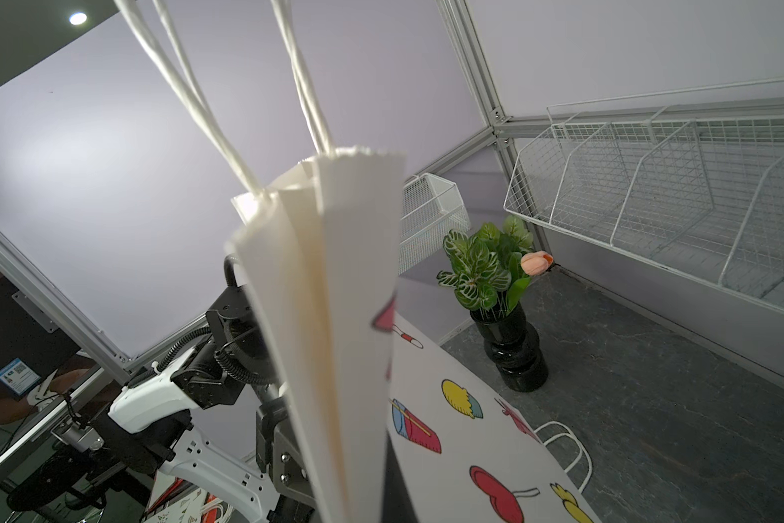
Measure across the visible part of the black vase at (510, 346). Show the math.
Real size ≈ 9.7 cm
Endpoints: (488, 356), (538, 336)
Size in the image = √((538 − 488)² + (356 − 336)²) = 54 px
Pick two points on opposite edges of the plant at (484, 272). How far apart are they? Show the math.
Real size ≈ 15.1 cm
Endpoints: (477, 310), (494, 224)
Size in the image = √((494 − 477)² + (310 − 224)²) = 88 px
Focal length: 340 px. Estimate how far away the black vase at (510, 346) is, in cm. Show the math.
Distance = focal length × real size ÷ size in the image = 340 × 9.7 ÷ 54 = 61.1 cm
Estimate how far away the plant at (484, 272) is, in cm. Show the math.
Distance = focal length × real size ÷ size in the image = 340 × 15.1 ÷ 88 = 58.3 cm
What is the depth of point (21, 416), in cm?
77.0
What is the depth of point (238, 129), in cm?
70.0
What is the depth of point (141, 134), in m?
0.668
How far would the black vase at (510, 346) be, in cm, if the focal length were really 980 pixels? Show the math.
Distance = focal length × real size ÷ size in the image = 980 × 9.7 ÷ 54 = 176.0 cm
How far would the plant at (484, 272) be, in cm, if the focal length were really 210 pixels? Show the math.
Distance = focal length × real size ÷ size in the image = 210 × 15.1 ÷ 88 = 36.0 cm
